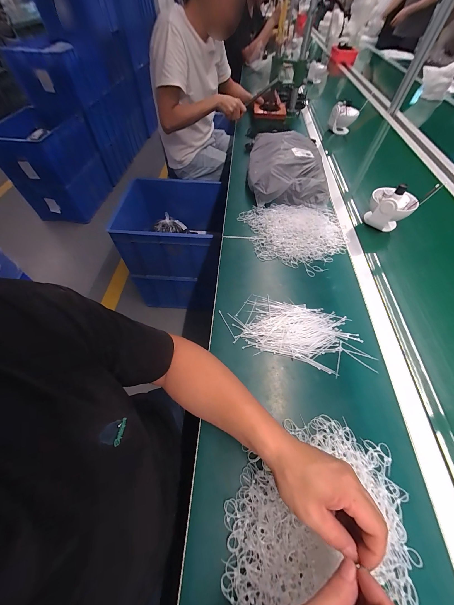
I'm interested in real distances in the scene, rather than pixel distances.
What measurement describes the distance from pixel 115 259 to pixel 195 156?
1.259 meters

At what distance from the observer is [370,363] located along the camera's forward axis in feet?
1.396

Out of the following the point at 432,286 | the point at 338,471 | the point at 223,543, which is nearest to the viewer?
the point at 338,471

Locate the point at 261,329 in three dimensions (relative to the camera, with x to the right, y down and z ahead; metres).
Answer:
(0.073, 0.057, 0.460)

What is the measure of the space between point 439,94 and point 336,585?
2.222 m

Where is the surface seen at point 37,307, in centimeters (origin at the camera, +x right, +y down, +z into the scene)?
(-16.2, 0.4, 18.9)

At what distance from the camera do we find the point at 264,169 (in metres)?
0.688

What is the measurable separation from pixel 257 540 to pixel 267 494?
48 millimetres

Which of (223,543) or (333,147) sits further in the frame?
(333,147)

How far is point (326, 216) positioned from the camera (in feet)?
2.192

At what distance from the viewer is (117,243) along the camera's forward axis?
3.077 feet

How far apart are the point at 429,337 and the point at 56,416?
807 millimetres

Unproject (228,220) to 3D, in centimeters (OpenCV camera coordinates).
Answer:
(0.5, -24.9, 66.7)

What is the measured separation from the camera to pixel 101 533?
225mm

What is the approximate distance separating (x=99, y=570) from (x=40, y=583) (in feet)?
0.247

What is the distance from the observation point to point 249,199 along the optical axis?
724 mm

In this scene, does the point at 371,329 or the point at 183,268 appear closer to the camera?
the point at 371,329

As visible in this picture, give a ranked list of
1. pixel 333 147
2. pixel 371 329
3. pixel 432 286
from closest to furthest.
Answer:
pixel 371 329 → pixel 432 286 → pixel 333 147

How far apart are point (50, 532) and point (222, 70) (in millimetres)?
1714

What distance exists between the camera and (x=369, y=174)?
1423 millimetres

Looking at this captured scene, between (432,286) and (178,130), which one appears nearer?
(432,286)

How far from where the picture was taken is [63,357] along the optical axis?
0.198m

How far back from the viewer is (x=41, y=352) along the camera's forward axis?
18.3 cm
